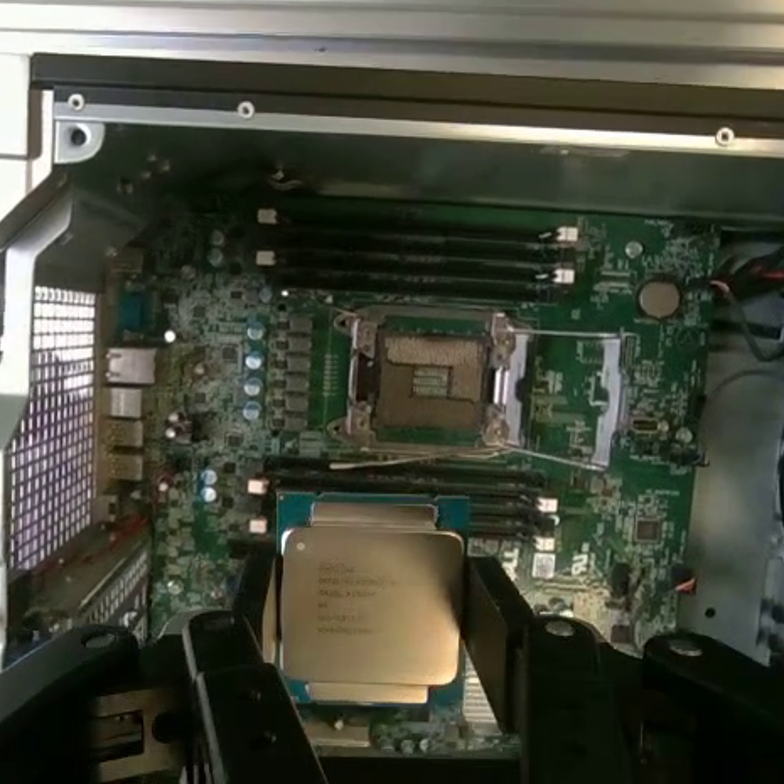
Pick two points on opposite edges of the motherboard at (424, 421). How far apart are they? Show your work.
Physical size ≈ 30.6 cm
Edge pixels: (105, 410), (696, 431)
Size in the image = √((696 − 105)² + (431 − 410)²) = 591 px
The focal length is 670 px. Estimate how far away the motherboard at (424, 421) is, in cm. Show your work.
Distance from the camera = focal length × physical size / size in the image = 670 × 30.6 / 591 = 34.7 cm
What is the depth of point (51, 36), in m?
0.36
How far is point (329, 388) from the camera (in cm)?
35.2
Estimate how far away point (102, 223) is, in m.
0.25
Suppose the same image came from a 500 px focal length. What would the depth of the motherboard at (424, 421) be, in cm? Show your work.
Distance from the camera = focal length × physical size / size in the image = 500 × 30.6 / 591 = 25.9 cm
